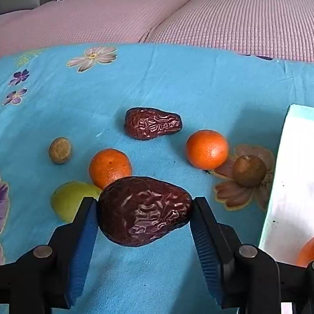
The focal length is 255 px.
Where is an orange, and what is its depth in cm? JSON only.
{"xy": [110, 168], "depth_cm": 20.1}
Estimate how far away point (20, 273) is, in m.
0.07
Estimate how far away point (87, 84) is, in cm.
34.0
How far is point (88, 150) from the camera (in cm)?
25.4
